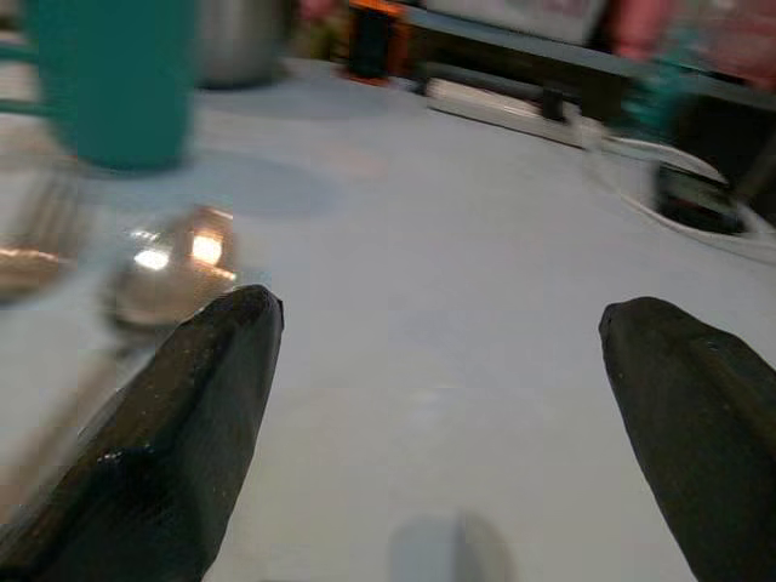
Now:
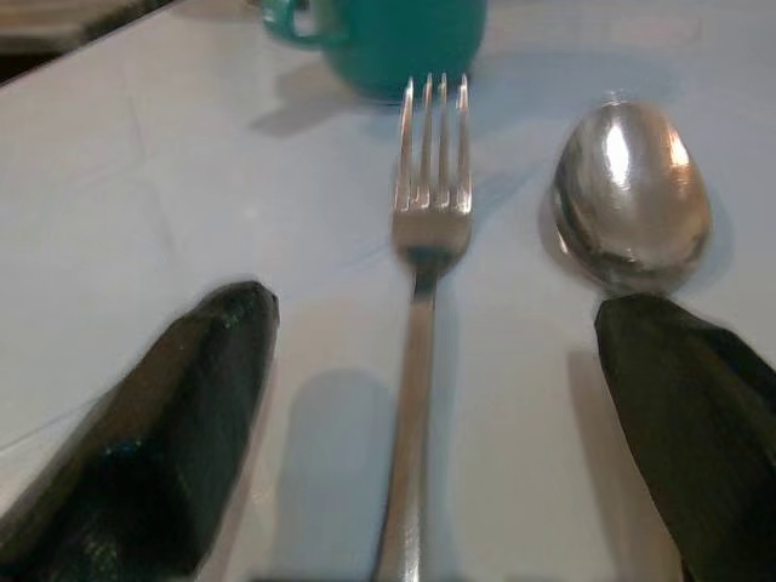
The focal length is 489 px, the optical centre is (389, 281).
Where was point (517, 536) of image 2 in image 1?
out of view
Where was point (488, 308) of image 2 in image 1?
[17, 334]
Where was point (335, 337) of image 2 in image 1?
out of view
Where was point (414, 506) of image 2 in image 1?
out of view
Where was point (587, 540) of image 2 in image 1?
out of view
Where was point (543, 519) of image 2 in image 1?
out of view
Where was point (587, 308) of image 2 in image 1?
[92, 343]
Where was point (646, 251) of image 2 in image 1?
[137, 309]
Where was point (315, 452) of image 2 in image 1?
out of view
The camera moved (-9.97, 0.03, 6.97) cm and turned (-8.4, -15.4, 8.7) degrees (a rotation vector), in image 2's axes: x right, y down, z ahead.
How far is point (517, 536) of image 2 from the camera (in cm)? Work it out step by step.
Match in image 1: out of view, so can't triangulate
Depth ~ 8.2 cm
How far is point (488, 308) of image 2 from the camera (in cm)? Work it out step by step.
Match in image 1: (17, 334)
Lens distortion: small
Without the rotation = (17, 334) rotated by (8.4, 15.4, -8.7) degrees = (200, 298)
Parallax in x = 200 - 488 = -288 px
Pixels from centre = 200 - 389 = -189 px
Depth = (focal length * move right - pixels from centre * move ahead) / parallax = (489 * (-9.97) - (-189) * 6.97) / (-288) = (-4875.33 - (-1317.33)) / (-288) = -3558 / (-288) = 12.4 cm
